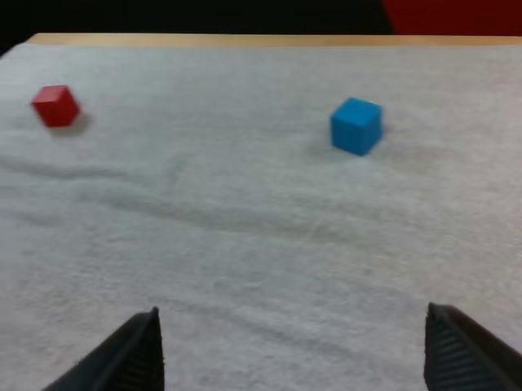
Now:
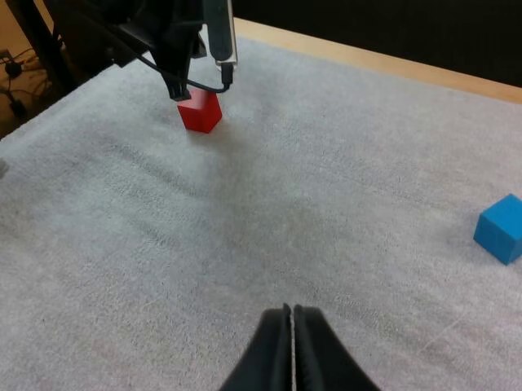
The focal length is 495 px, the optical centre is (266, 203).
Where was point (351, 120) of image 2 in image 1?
[207, 86]
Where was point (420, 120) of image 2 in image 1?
[267, 74]
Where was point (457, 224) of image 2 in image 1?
[317, 139]
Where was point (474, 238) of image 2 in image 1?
[332, 144]
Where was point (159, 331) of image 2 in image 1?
[58, 297]
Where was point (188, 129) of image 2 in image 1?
[46, 126]
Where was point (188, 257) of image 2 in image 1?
[74, 229]
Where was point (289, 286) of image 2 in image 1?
[183, 223]
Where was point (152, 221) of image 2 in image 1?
[27, 210]
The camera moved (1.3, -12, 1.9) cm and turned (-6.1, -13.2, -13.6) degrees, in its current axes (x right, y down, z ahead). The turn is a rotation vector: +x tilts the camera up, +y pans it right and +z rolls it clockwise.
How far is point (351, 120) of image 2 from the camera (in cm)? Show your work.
Match in image 1: (207, 86)
Lens distortion: small
With the camera's turn undone = (207, 86) rotated by (6.1, 13.2, 13.6) degrees = (357, 31)
Parallax in y = 31 − 120 = -89 px
Pixels from centre = 31 − 203 = -172 px
Depth = (focal length × move down − pixels from centre × move ahead) ÷ parallax = (495 × (-12) − (-172) × 1.9) ÷ (-89) = (-5940 − (-326.8)) ÷ (-89) = -5613.2 ÷ (-89) = 63.1 cm
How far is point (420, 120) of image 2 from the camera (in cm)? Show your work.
Match in image 1: (267, 74)
Lens distortion: small
With the camera's turn undone = (267, 74) rotated by (6.1, 13.2, 13.6) degrees = (424, 29)
Parallax in y = 29 − 120 = -91 px
Pixels from centre = 29 − 203 = -174 px
Depth = (focal length × move down − pixels from centre × move ahead) ÷ parallax = (495 × (-12) − (-174) × 1.9) ÷ (-91) = (-5940 − (-330.6)) ÷ (-91) = -5609.4 ÷ (-91) = 61.6 cm
